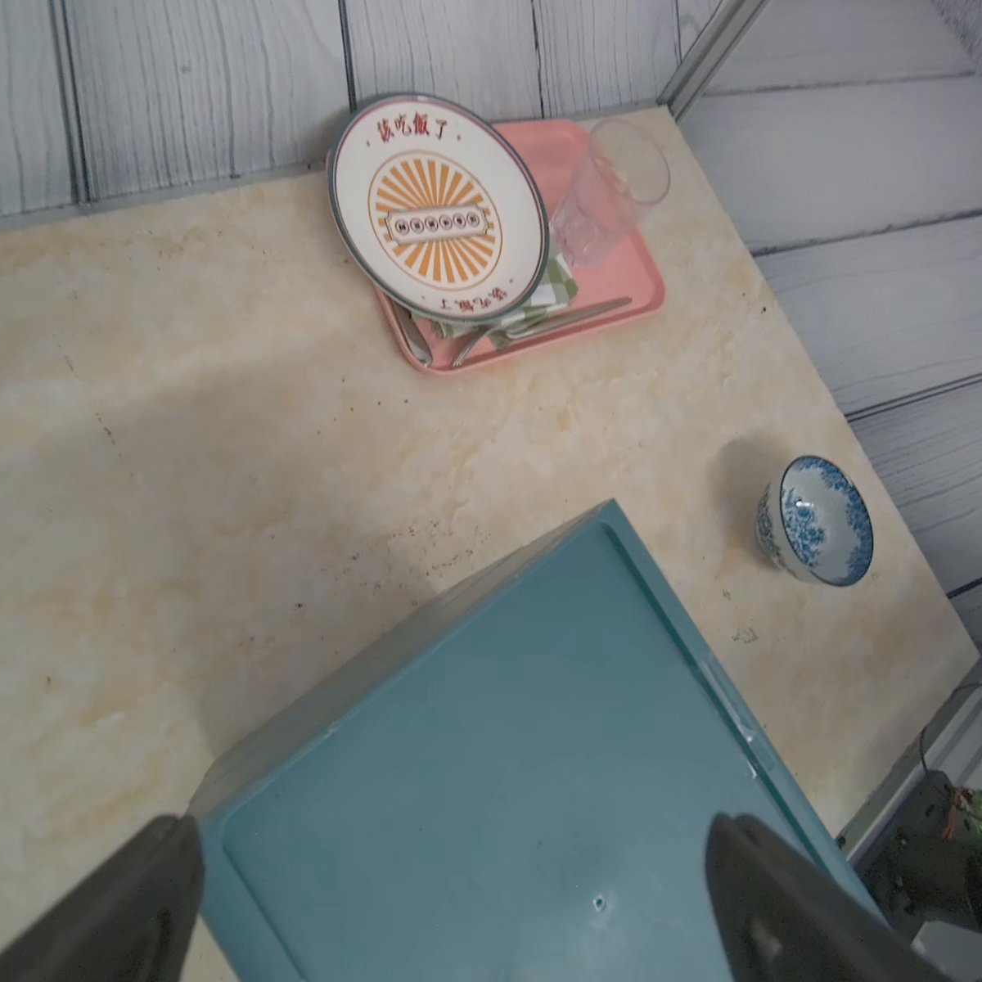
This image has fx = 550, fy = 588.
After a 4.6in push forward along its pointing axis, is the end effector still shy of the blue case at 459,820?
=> No
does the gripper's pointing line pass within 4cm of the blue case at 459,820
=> No
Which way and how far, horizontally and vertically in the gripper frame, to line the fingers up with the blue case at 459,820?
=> Right: 0.3in, down: 2.7in
